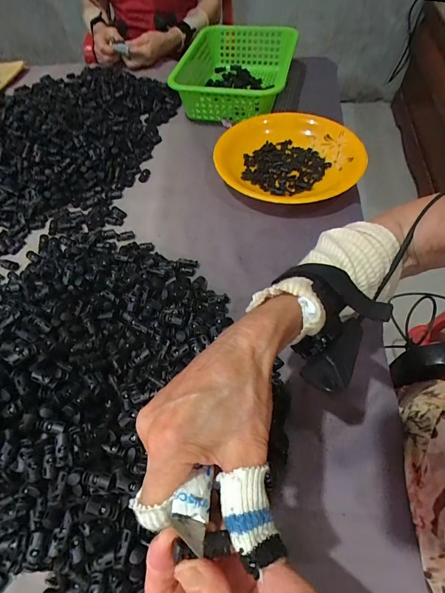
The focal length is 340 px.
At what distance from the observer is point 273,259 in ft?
1.596

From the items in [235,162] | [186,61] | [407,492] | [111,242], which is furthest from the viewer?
[186,61]

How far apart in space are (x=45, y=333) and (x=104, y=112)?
52.4 cm

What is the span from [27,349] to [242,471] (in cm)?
27.8

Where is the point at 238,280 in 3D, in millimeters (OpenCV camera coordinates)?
(22, -23, 461)

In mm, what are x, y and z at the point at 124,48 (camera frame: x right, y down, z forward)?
(-231, -583, 793)

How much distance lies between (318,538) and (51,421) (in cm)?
26.8

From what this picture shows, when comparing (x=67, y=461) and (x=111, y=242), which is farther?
(x=111, y=242)

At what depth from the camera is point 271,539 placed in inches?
6.36

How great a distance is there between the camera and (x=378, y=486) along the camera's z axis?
1.063ft

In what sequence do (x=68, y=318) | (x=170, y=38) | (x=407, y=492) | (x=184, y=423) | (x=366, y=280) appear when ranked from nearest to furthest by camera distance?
1. (x=184, y=423)
2. (x=366, y=280)
3. (x=407, y=492)
4. (x=68, y=318)
5. (x=170, y=38)

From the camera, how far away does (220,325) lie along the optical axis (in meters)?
0.404

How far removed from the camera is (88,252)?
48.1 centimetres

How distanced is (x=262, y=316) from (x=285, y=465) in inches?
7.61

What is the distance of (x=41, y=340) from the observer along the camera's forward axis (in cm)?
37.4

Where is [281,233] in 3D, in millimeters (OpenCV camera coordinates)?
(92, -99, 525)

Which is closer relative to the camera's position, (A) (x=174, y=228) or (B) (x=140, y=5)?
(A) (x=174, y=228)

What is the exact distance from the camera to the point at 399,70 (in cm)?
157.8

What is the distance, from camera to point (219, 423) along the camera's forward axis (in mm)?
177

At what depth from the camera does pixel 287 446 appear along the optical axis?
0.339 meters

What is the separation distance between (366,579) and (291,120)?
0.662m

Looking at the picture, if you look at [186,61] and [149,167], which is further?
[186,61]

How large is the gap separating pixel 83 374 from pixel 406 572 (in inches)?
13.70
